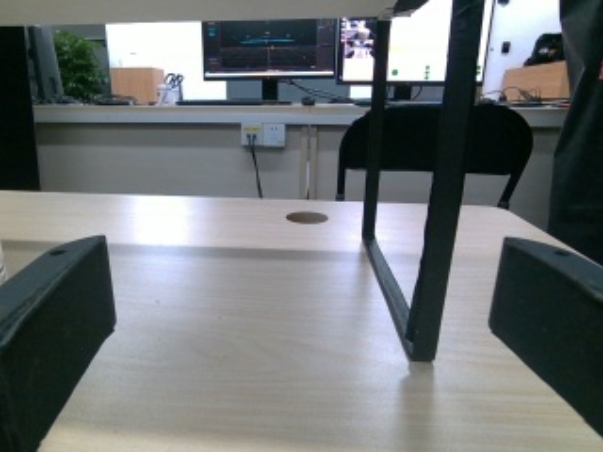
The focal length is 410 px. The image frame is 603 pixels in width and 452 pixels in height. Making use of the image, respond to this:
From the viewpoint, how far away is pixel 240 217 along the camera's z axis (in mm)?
537

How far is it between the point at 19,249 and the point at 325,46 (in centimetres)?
168.2

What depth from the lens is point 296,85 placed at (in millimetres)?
1946

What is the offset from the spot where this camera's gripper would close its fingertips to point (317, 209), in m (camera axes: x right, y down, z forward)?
(0.023, -0.029, 0.473)

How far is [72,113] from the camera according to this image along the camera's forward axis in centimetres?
156.6

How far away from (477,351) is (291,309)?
13.0 cm

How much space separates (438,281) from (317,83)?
6.090 ft

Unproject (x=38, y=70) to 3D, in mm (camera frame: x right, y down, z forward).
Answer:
(-1241, -736, 1825)

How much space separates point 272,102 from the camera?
1773 mm

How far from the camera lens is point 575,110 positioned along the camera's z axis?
124.6 cm

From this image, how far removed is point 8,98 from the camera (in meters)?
1.301

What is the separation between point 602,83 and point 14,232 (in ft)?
4.631

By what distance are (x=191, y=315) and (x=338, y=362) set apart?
0.112 metres

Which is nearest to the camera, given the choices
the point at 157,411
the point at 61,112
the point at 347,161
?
the point at 157,411

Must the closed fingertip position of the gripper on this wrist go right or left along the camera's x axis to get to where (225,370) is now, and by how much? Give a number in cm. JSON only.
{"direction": "left", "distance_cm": 4.4}

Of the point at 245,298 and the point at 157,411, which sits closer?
the point at 157,411

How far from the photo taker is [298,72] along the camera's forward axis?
184.9 cm

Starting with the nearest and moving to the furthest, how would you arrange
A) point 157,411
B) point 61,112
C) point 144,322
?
1. point 157,411
2. point 144,322
3. point 61,112

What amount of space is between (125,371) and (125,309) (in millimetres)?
73

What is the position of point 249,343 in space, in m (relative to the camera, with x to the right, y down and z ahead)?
(-0.034, 0.077, 0.268)

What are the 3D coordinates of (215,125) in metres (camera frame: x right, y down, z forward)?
(-0.339, -0.397, 1.592)

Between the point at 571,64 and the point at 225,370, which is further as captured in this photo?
the point at 571,64

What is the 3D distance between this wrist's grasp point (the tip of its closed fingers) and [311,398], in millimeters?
145

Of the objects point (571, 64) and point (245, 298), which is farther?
point (571, 64)

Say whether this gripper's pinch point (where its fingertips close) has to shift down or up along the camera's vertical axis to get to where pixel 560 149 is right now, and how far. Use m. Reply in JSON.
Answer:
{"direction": "up", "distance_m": 0.235}

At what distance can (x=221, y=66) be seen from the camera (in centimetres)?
185.2

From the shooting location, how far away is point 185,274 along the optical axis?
36.5 cm
